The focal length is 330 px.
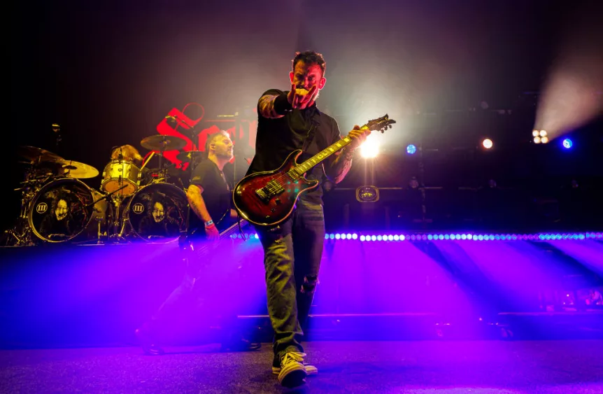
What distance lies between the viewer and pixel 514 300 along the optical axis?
2838 mm

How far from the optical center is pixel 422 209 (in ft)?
19.1

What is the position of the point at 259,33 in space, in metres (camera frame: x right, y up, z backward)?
(-0.76, 2.92, -5.91)

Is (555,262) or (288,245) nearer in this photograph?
(288,245)

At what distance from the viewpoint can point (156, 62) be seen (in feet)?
20.6

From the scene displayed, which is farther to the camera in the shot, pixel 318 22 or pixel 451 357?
pixel 318 22

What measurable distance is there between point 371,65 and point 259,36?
2.16 m

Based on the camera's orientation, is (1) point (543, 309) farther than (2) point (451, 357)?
Yes

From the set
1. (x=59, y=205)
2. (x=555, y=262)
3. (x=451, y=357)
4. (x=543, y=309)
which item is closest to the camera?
(x=451, y=357)

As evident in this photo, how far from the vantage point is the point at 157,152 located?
6.46 meters

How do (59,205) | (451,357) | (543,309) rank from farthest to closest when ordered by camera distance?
1. (59,205)
2. (543,309)
3. (451,357)

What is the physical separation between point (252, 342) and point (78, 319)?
4.78ft

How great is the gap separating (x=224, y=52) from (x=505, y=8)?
4928 millimetres

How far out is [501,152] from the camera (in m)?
6.11

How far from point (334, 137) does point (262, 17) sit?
4.41m

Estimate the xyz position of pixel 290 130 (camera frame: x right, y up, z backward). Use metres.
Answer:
(-0.07, 0.42, -2.10)

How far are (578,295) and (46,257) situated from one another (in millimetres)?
4779

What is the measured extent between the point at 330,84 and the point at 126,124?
13.3 ft

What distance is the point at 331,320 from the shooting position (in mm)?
2529

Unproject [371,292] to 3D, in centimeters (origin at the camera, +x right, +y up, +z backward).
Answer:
(63, -86, -296)

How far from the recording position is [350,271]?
3.15 meters

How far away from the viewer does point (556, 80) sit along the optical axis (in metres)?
6.26

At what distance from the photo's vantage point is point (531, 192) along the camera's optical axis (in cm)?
578
